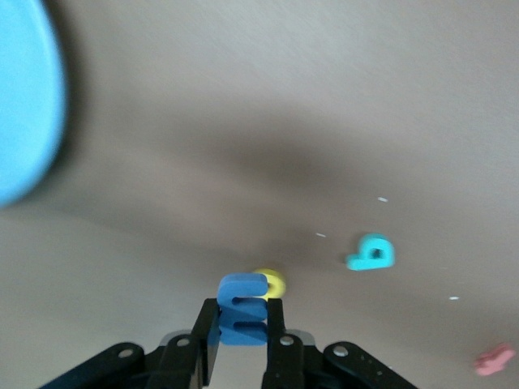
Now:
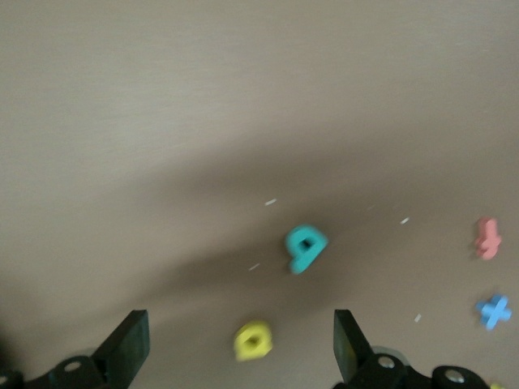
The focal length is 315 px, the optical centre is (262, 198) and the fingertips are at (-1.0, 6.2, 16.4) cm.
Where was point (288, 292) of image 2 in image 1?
[326, 274]
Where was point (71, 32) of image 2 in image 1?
out of view
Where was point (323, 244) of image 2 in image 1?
[388, 264]
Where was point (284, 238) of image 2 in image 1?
[364, 234]
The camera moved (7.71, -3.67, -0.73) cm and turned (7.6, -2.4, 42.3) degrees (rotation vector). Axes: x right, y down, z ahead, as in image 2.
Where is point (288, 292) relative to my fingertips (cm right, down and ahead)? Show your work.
In image 1: (326, 274)
Lens distortion: small
Corrected for the turn = (326, 274) rotated by (-7.6, 2.4, -42.3) degrees = (392, 246)
Disparity in x = 392 − 288 = 104 px
Pixels from centre = 392 − 262 = 130 px
Depth = (focal length × move right − pixels from centre × move ahead) ÷ disparity = (315 × 7.71 − 130 × (-0.73)) ÷ 104 = (2428.65 − (-94.9)) ÷ 104 = 2523.55 ÷ 104 = 24.3 cm
Right of the camera = (x − centre x) × depth ÷ focal length = (288 − 262) × 24.3 ÷ 315 = 2.0 cm
Down from the camera = (y − centre y) × depth ÷ focal length = (292 − 198) × 24.3 ÷ 315 = 7.3 cm
From the fingertips = (right, down, depth) − fingertips = (2.0, 7.3, 24.3) − (-1.0, 6.2, 16.4) = (3.0, 1.1, 7.9) cm
Would closing now pinch that exact spot? no
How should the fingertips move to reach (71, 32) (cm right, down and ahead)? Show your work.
In image 1: out of view, so can't triangulate
Estimated depth ≈ 19.1 cm
Right of the camera ≈ -11.7 cm
Down from the camera ≈ -10.2 cm
From the fingertips = (right, down, depth) − fingertips = (-11.7, -10.2, 19.1) − (-1.0, 6.2, 16.4) = (-10.7, -16.4, 2.7) cm
Would closing now pinch that exact spot? no
